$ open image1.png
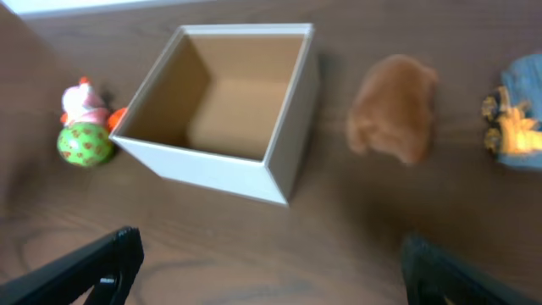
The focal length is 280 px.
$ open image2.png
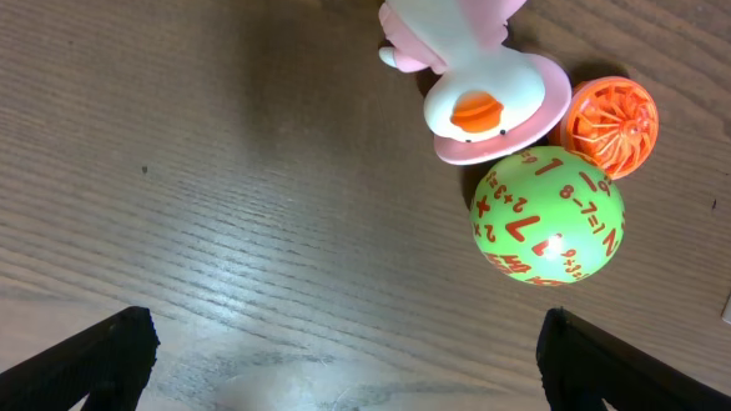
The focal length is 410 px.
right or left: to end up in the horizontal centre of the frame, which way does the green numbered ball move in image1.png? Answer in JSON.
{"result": "right"}
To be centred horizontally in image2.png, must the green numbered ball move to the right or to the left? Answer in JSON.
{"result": "left"}
